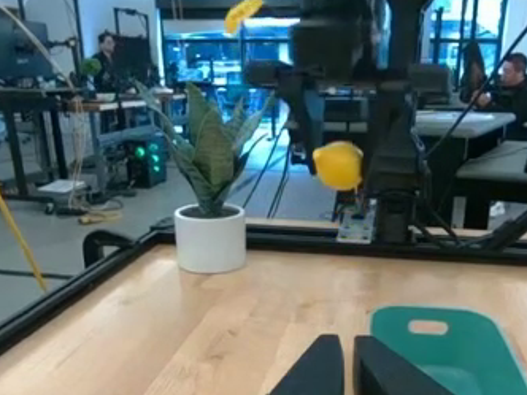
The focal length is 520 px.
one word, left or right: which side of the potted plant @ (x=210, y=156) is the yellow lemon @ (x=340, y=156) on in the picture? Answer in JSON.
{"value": "right"}
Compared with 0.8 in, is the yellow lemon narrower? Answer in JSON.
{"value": false}
